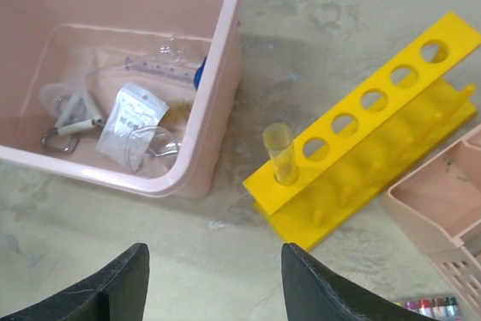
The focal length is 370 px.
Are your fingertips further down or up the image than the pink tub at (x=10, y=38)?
Down
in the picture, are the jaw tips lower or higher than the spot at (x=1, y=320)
Higher
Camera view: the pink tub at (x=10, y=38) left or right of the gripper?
left
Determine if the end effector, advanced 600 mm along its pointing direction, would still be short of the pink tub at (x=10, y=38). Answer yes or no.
No
